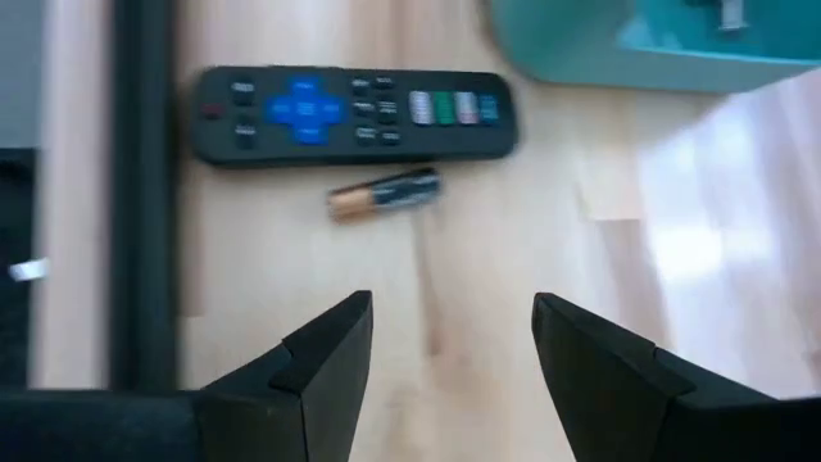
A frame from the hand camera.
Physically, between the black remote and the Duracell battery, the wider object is the black remote.
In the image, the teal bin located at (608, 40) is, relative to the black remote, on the right.
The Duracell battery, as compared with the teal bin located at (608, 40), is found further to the left in the image.
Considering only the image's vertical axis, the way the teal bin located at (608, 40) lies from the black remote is up.
